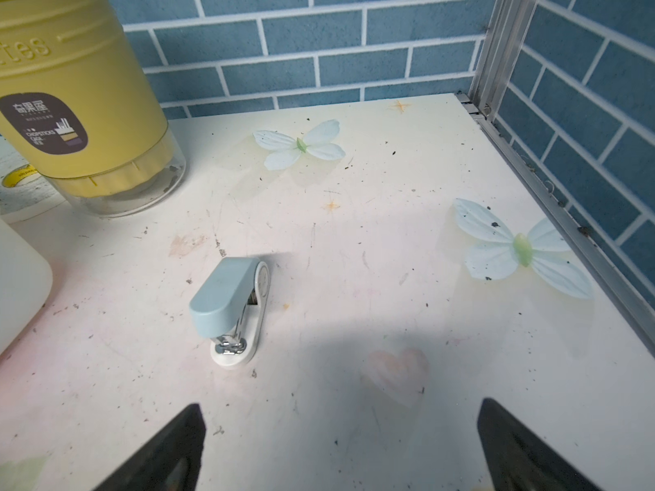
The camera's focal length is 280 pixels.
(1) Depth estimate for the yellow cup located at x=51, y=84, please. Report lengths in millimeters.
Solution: 186 mm.
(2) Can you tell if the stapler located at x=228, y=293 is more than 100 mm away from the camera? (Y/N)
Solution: Y.
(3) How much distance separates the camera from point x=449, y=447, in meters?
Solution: 0.142 m.
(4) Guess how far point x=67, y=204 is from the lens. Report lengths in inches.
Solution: 11.3 in.
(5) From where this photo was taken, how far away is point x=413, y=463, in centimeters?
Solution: 13.9 cm.
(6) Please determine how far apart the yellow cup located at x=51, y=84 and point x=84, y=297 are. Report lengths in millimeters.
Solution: 137 mm.
